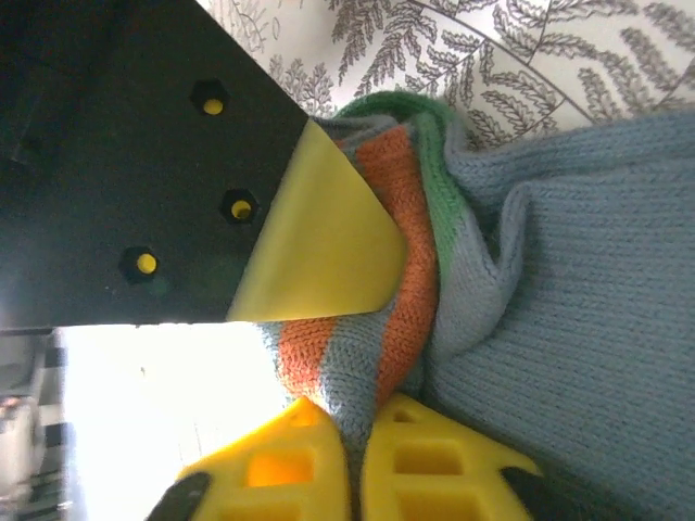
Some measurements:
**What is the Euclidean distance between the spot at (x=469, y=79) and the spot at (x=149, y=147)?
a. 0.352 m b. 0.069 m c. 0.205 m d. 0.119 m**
b

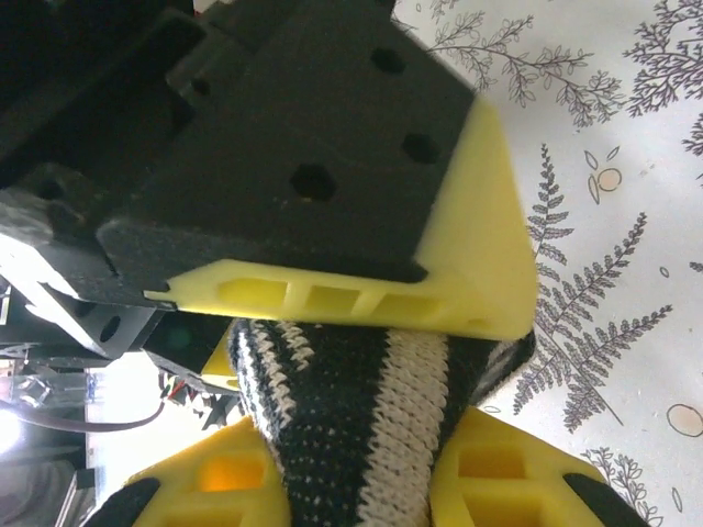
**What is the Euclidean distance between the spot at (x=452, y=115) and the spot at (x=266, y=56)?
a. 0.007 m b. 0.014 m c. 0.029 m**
c

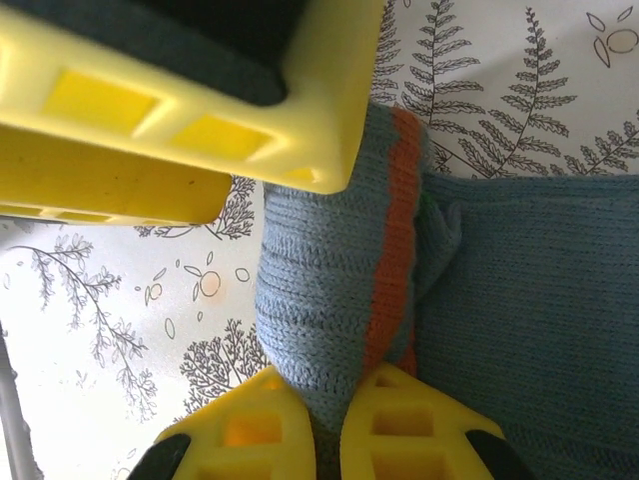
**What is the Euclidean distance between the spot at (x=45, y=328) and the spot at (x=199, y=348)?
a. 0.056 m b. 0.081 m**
b

